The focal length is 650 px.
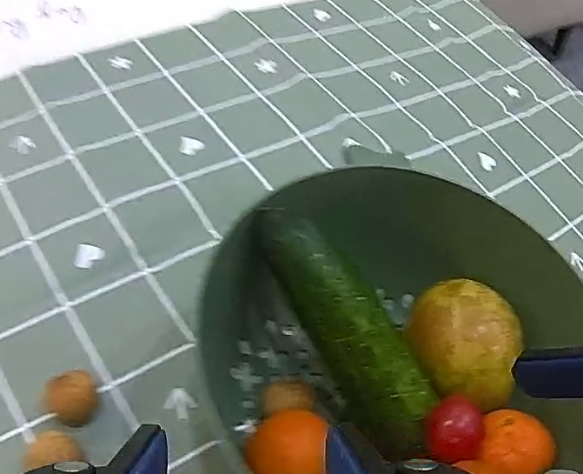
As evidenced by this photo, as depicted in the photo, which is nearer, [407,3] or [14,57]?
[14,57]

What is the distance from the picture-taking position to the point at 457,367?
0.943 ft

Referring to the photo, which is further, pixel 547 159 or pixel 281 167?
pixel 547 159

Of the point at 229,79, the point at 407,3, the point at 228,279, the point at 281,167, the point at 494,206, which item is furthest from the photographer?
the point at 407,3

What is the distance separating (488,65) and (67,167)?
14.65 inches

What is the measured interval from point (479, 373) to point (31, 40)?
1.282 feet

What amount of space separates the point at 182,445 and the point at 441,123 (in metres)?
0.312

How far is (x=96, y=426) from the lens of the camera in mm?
285

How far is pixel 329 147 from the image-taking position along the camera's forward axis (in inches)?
17.08

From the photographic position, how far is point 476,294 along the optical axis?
1.005 ft

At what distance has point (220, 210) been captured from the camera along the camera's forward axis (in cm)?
38.1

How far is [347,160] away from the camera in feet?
1.404

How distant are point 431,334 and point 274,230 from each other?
0.090m

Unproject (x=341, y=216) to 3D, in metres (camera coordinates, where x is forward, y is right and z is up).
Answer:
(0.314, 0.024, 0.010)

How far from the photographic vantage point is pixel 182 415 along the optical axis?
299 mm

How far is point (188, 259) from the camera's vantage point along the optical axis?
35.4 centimetres

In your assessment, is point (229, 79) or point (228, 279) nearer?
point (228, 279)

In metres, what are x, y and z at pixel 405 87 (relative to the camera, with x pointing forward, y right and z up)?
(0.497, 0.090, 0.118)

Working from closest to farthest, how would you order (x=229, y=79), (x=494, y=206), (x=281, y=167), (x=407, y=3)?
(x=494, y=206), (x=281, y=167), (x=229, y=79), (x=407, y=3)

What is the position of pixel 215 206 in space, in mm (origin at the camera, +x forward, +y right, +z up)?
(382, -45, 18)

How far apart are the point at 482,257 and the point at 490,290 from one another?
21mm

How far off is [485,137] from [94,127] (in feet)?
0.939

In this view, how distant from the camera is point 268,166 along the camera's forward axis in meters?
0.411
